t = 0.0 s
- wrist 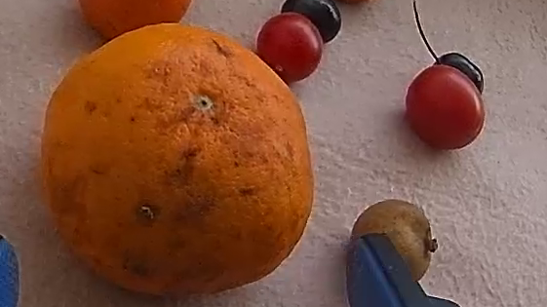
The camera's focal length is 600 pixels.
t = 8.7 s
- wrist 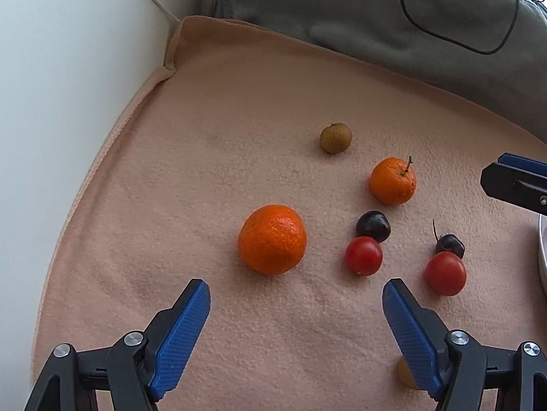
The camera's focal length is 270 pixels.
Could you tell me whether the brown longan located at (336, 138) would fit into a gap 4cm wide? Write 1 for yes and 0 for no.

1

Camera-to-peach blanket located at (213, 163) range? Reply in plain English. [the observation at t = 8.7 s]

19.6cm, roughly.

